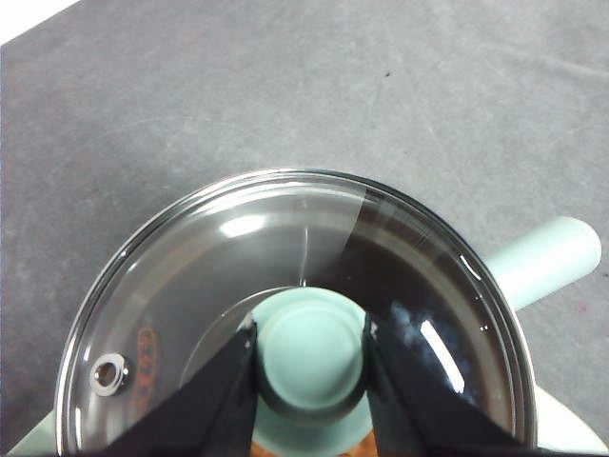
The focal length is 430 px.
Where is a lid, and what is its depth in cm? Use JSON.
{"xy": [252, 237], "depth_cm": 18.1}
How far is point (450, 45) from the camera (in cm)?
43.2
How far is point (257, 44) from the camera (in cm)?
41.7
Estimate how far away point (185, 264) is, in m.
0.172
